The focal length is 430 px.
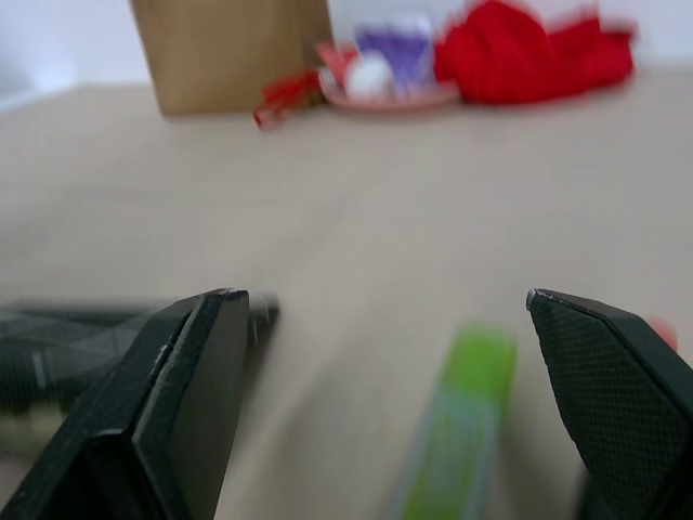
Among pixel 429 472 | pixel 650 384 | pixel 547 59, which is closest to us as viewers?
pixel 650 384

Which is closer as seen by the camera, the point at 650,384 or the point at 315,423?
the point at 650,384

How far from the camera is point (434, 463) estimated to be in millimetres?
131

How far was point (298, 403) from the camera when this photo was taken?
0.542 ft

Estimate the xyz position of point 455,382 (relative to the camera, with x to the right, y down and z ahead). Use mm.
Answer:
(40, 44, 151)

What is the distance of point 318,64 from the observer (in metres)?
0.510

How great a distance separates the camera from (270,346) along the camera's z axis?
195 mm

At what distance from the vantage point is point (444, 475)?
0.415ft

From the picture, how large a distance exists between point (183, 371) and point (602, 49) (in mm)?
577

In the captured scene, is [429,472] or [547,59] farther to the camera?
[547,59]

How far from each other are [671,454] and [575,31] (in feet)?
1.827

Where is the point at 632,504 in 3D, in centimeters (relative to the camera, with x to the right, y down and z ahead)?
(4.5, 3.8, 6.5)

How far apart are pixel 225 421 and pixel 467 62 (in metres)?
0.454

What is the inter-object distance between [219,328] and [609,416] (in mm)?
68

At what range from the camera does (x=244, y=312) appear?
0.312ft

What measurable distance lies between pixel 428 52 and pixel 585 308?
484 mm

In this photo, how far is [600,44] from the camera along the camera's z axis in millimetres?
479

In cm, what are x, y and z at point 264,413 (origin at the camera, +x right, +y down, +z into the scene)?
(-2.9, 5.8, 16.2)

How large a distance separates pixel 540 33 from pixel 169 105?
46.1 cm

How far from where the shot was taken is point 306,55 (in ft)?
1.598

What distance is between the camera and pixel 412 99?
455 millimetres

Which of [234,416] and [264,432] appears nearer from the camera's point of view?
[234,416]

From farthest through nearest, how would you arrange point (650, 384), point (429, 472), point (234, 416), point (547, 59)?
point (547, 59) → point (429, 472) → point (234, 416) → point (650, 384)
